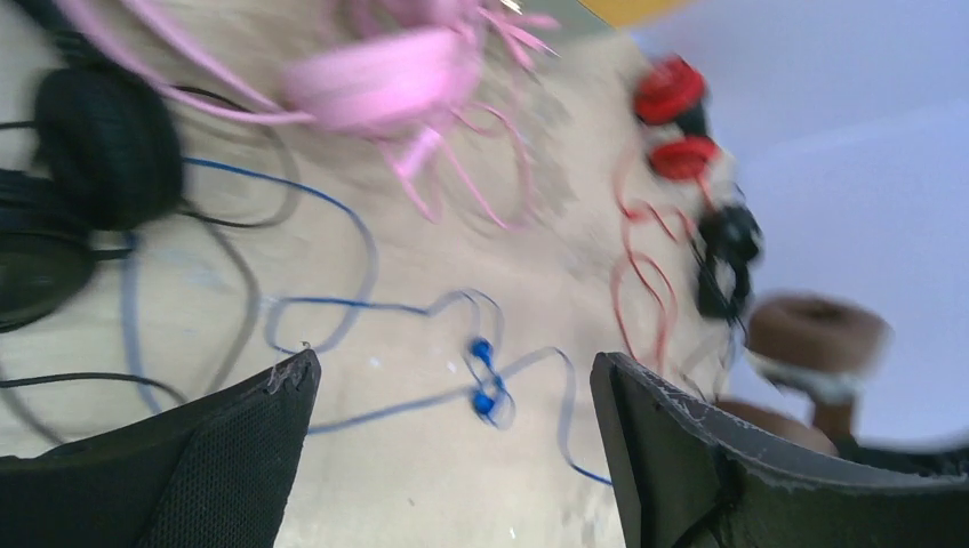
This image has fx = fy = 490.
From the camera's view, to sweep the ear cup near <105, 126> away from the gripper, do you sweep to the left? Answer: Yes.
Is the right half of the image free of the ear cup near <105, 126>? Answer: Yes.
